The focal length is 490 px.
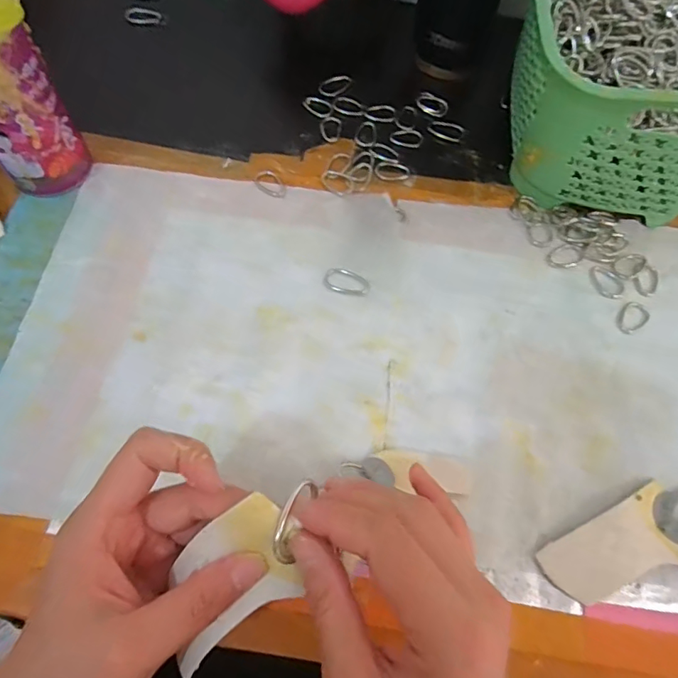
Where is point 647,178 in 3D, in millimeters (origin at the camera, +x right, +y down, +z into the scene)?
(223, -116, 356)

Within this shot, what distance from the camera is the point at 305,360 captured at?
343 millimetres

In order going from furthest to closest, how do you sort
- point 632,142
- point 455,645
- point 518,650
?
point 632,142 > point 518,650 > point 455,645

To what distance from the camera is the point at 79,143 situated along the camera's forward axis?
385mm

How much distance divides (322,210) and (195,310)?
0.420 ft

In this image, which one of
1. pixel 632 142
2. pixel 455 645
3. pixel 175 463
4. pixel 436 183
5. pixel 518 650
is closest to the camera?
pixel 455 645

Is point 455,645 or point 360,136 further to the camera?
point 360,136

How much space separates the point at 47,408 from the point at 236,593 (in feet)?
0.65

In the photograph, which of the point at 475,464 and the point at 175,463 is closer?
the point at 175,463

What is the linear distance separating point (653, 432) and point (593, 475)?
0.184 ft

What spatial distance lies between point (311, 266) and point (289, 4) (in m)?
0.24

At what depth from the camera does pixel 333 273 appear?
0.37 metres

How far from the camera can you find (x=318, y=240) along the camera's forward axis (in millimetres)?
379

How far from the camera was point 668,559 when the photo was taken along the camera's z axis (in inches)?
11.64

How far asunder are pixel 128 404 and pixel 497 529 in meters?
0.25

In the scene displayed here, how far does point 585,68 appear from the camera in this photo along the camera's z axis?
1.177 feet

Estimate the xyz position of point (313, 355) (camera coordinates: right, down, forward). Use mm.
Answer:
(-18, 12, 344)

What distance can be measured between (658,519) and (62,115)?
484mm

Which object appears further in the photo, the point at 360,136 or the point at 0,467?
the point at 360,136

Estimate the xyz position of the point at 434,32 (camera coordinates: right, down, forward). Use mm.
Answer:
(87, -279, 449)

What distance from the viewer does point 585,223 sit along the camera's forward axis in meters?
0.39

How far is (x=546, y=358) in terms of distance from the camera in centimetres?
35.1

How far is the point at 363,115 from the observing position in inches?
17.72
